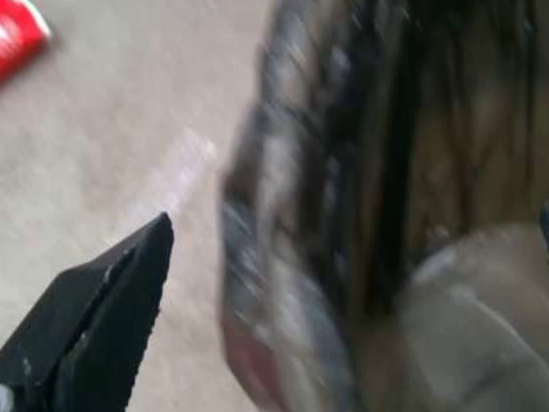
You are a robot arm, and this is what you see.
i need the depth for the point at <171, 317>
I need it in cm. Approx. 40.5 cm
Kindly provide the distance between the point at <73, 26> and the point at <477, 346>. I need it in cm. Approx. 55.2 cm
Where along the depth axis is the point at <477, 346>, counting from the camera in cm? Approx. 35.2 cm
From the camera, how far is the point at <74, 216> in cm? Approx. 46.5 cm
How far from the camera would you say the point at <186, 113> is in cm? Approx. 50.0 cm
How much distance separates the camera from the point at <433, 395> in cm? Approx. 34.3 cm
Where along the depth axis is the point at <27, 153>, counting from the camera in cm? Approx. 50.7 cm
